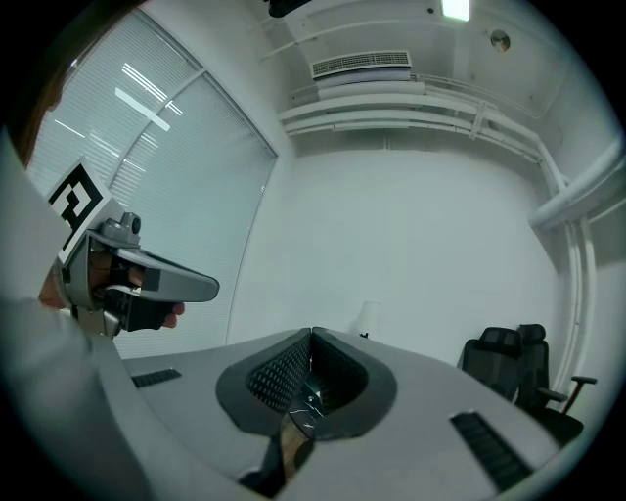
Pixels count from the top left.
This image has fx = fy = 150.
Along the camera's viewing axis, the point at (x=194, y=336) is 0.78 m out.
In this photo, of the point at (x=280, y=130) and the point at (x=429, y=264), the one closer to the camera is the point at (x=429, y=264).
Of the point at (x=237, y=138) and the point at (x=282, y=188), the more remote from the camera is the point at (x=282, y=188).
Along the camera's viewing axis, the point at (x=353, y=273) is 1.20 m out.
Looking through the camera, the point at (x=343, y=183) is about 1.45 m away.
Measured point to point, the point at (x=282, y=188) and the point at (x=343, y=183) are 0.68 m apart.
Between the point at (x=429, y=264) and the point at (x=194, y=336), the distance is 1.85 m.
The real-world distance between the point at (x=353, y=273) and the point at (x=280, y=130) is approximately 1.72 m.
